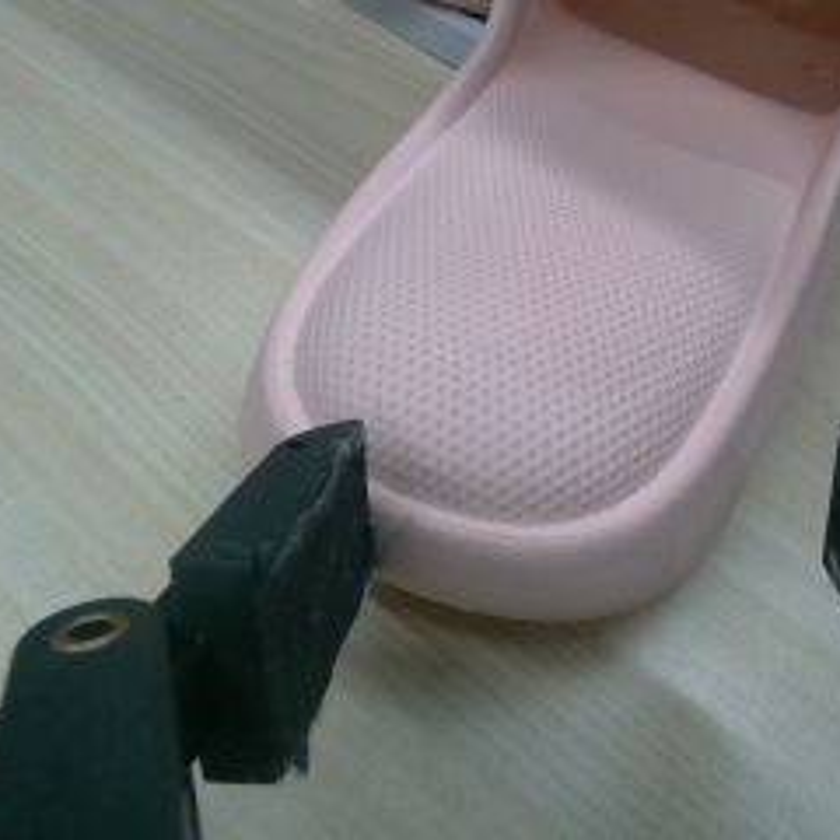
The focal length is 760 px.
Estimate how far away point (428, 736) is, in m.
0.11
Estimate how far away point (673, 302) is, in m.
0.14
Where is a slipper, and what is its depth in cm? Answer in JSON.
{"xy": [547, 309], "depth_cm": 13.7}
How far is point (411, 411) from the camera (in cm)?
10.7
